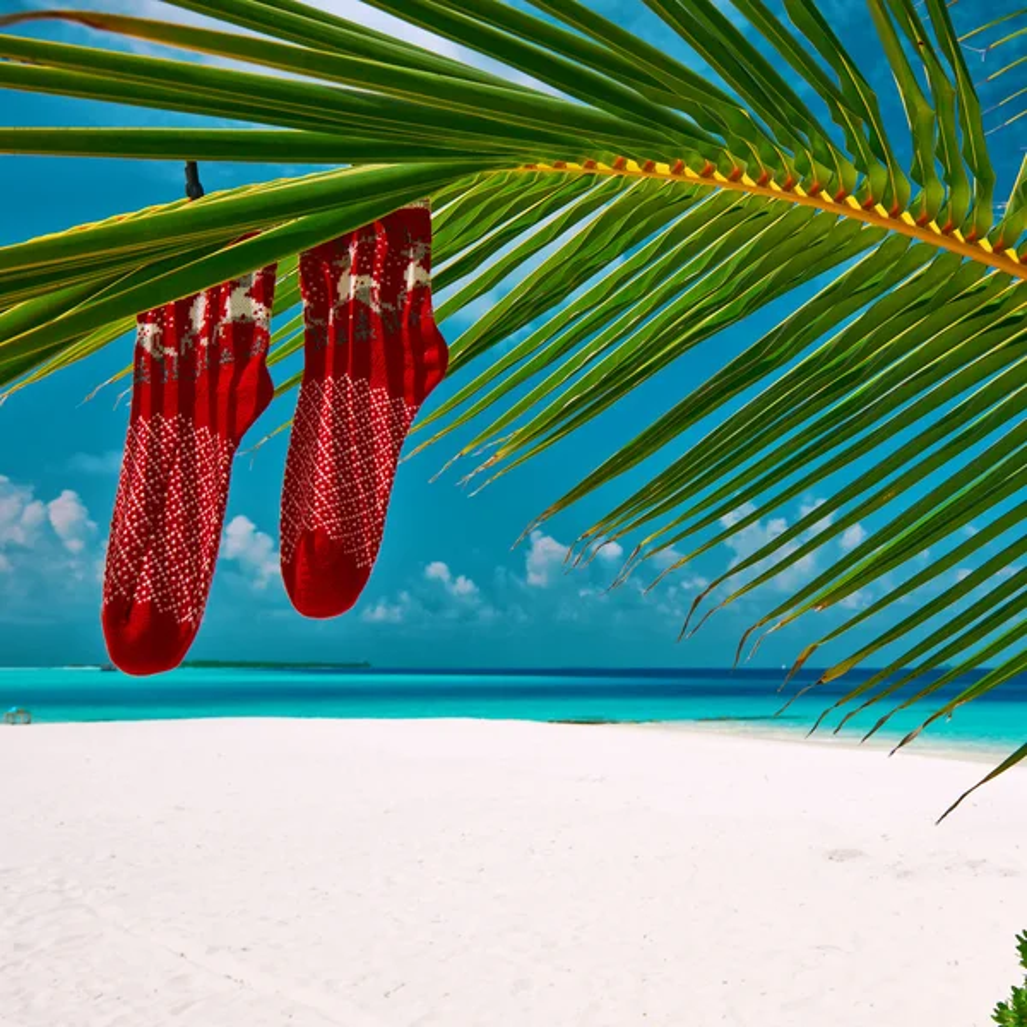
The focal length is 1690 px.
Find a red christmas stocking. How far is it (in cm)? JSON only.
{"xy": [356, 403], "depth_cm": 128.3}
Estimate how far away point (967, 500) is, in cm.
127.9
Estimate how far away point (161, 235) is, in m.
1.222
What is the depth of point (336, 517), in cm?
128.3
